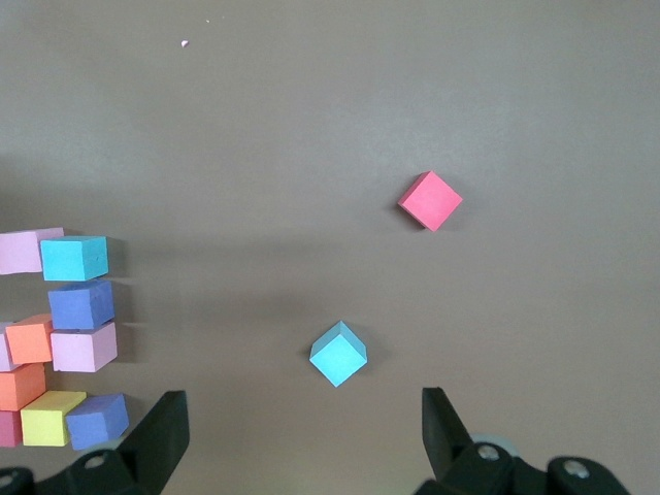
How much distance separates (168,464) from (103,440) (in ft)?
1.998

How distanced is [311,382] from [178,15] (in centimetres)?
58.7

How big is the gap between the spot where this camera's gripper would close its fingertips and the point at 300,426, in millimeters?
548

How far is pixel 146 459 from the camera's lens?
0.390 ft

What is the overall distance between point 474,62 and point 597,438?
2.052ft

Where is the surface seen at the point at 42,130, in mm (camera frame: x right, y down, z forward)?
(-439, -180, 598)

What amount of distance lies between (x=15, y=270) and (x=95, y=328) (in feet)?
0.441

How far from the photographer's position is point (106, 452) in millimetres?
106

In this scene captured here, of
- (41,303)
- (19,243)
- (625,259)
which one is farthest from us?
(41,303)

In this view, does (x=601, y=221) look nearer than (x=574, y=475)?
No

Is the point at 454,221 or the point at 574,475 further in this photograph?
the point at 454,221

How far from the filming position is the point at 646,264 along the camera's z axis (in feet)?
1.968

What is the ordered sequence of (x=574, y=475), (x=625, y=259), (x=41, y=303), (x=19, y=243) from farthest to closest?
(x=41, y=303) > (x=625, y=259) > (x=19, y=243) > (x=574, y=475)

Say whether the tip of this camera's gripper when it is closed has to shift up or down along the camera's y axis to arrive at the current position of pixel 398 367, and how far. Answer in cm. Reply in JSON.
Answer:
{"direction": "down", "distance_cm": 13.0}

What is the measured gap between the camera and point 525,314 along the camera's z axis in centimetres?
61.8

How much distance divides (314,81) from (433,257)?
1.031ft

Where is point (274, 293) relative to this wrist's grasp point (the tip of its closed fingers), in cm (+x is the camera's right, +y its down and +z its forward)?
(-7.9, 0.9, 46.2)

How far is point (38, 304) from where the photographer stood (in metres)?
0.642

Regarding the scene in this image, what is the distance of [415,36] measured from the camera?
563 mm

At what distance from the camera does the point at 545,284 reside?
2.001ft

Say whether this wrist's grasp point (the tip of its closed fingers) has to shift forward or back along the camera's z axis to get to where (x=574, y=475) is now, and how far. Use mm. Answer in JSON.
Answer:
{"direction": "back", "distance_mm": 71}

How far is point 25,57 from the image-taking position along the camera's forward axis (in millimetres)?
583

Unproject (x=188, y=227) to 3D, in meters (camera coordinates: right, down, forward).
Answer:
(-0.222, -0.034, 0.614)

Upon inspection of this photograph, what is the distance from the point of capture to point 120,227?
618 millimetres

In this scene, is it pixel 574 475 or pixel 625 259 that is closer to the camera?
pixel 574 475

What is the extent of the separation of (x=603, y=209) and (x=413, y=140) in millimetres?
304

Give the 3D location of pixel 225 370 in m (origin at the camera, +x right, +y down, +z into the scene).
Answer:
(-0.174, 0.198, 0.647)
